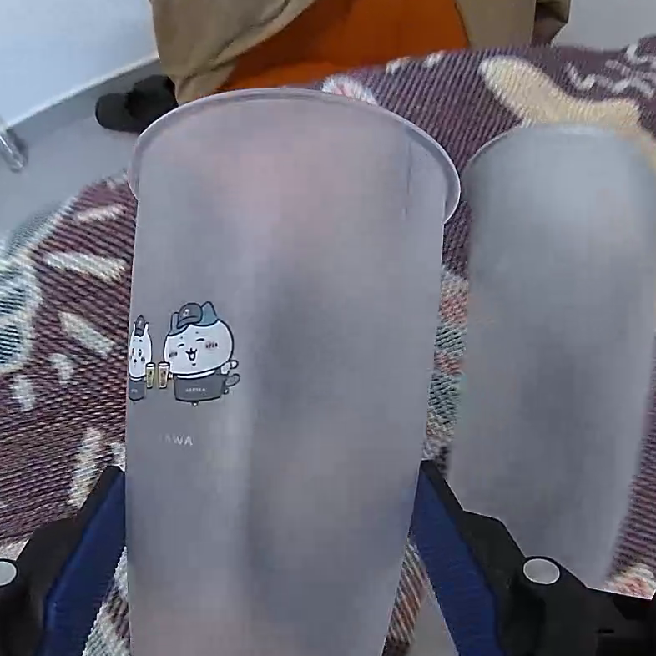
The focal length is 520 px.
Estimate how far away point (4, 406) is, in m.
0.190
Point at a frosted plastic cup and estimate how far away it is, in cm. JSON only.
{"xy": [292, 215], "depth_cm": 9.8}
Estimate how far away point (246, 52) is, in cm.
66.1
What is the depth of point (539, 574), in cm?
7.3
